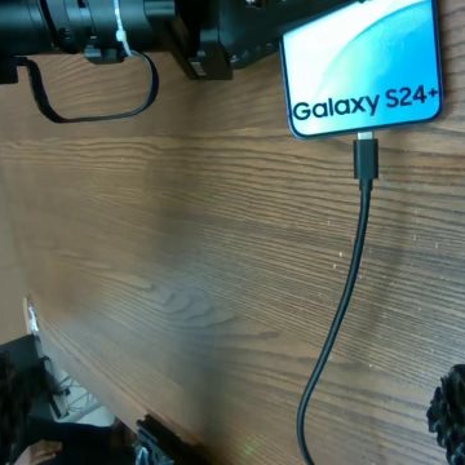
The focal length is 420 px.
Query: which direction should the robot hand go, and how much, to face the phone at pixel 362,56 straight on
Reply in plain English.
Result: Go 5.8 cm right and 6.4 cm up.
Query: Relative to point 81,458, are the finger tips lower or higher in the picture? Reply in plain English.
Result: The finger tips are higher in the picture.
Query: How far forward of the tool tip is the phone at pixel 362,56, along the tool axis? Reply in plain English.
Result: Estimated 14.9 cm.
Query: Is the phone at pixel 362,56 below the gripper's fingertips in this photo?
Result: No.
